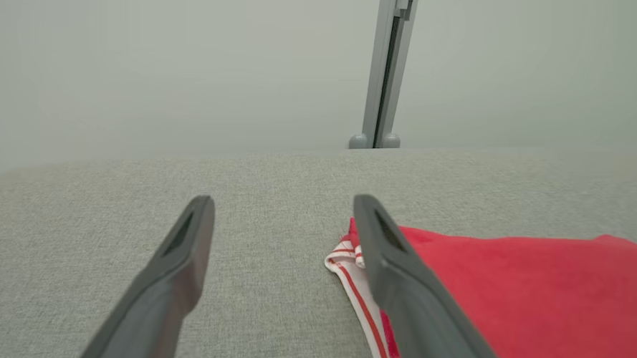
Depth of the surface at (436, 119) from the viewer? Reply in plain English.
Its depth is about 0.779m.

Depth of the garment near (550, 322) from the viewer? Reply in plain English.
Its depth is about 0.182m.

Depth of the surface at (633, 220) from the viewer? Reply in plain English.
Its depth is about 0.327m.

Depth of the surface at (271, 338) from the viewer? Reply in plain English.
Its depth is about 0.202m.

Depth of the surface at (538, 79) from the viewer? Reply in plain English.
Its depth is about 0.756m.

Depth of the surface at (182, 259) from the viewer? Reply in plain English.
Its depth is about 0.075m.

